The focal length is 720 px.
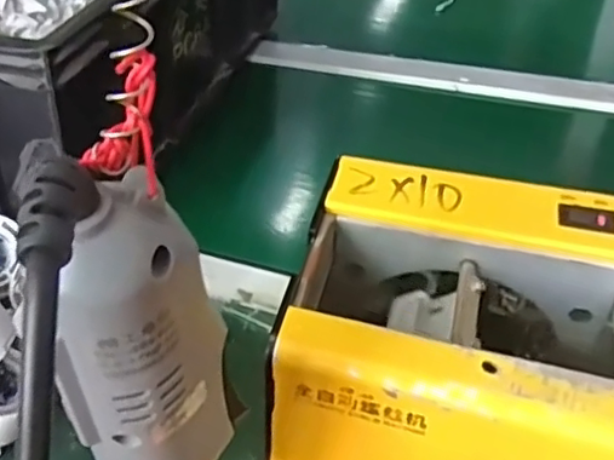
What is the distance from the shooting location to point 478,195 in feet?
1.06

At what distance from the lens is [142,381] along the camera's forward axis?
6.33 inches

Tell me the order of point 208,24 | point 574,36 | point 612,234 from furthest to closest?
point 574,36
point 208,24
point 612,234

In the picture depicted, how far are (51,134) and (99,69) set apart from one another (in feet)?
0.18

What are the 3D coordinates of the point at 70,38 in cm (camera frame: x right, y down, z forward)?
(-14.0, -11.4, 40.7)

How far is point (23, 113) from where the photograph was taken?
42.9cm

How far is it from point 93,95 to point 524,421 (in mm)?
322

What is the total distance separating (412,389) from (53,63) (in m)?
0.27

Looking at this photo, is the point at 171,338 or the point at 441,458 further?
the point at 441,458

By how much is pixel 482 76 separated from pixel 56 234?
0.65m

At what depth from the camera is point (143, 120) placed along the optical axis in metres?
0.14

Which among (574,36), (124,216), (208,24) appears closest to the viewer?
(124,216)

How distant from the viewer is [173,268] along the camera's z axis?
14.9 cm

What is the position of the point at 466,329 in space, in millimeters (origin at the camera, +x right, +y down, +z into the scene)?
(58, 37, 295)

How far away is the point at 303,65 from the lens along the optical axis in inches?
30.14

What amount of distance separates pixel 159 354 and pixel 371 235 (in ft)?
0.57

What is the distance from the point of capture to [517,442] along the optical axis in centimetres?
25.1

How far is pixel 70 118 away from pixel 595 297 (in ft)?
0.96

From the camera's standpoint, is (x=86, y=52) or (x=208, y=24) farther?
(x=208, y=24)

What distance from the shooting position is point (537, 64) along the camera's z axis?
1096 mm

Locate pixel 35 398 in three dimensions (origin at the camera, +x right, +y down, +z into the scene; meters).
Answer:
(-0.042, 0.026, 0.108)

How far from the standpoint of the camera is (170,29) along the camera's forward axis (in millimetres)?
561
